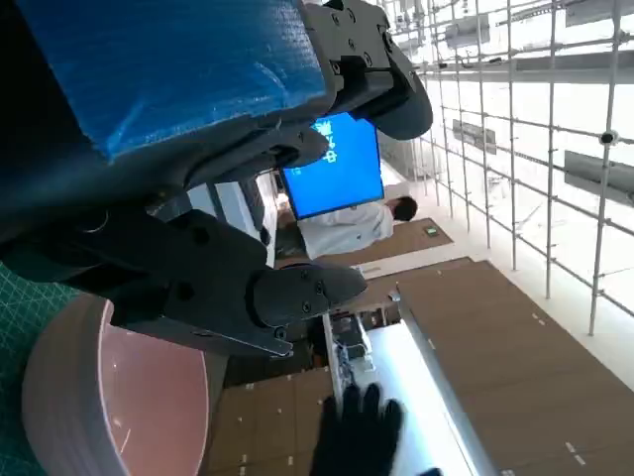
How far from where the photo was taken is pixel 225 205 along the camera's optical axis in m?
1.11

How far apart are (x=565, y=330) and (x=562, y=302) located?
0.63 meters

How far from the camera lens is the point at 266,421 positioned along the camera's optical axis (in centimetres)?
237.2

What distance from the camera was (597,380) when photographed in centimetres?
228.8

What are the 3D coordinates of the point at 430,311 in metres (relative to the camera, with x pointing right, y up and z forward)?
(0.911, -0.567, 3.088)

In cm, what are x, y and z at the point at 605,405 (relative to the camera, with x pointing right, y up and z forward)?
(161.3, -91.5, 214.0)

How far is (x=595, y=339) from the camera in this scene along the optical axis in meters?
2.81

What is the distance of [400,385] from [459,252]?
1.85 metres

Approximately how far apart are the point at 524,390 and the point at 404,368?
2.716 feet

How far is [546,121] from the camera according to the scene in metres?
3.31

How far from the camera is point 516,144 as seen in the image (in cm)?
373.6

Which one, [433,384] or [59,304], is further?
[433,384]

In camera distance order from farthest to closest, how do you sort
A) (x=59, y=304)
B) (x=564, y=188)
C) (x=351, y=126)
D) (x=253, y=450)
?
(x=564, y=188), (x=253, y=450), (x=351, y=126), (x=59, y=304)

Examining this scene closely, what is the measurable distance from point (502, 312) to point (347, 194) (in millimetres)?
2171

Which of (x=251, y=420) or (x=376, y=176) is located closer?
(x=376, y=176)

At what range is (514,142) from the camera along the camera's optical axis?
147.63 inches

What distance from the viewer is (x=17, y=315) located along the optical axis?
0.969 feet

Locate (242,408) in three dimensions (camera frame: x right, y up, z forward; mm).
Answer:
(-475, -1079, 2495)

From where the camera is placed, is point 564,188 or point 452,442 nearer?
point 452,442

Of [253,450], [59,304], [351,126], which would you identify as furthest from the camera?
[253,450]

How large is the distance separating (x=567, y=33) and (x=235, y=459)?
12.011 feet

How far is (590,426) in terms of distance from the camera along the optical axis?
6.687 ft

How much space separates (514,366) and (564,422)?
0.44m
